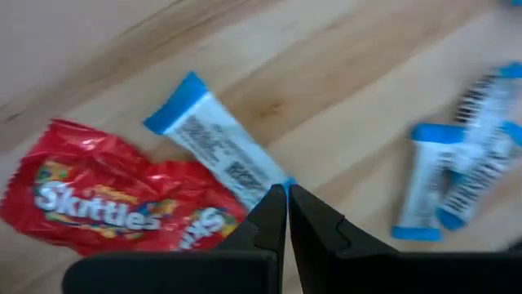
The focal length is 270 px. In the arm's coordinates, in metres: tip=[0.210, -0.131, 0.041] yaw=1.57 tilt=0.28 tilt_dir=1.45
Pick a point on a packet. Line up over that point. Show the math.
Packet: pixel (95, 201)
Going straight down, the gripper lands at: (262, 159)
Gap right in the picture ≈ -0.084 m
Gap up in the picture ≈ -0.010 m
Picture right, in the arm's axes = (cos(yaw), sin(yaw)) = (cos(1.57), sin(1.57)) = (0.001, 1.000)
Picture up, in the arm's axes = (-sin(yaw), cos(yaw)) = (-1.000, 0.001)
Move = gap right × picture right + gap up × picture up = -0.084 × (0.001, 1.000) + (-0.010) × (-1.000, 0.001) = (0.010, -0.084) m
New position = tip + move = (0.210, -0.131) + (0.010, -0.084) = (0.220, -0.215) m
Length of the move = √(0.010² + (-0.084)²) = 0.085 m
Already lined up (within 0.02 m)? 0.085 ≥ 0.02, so no
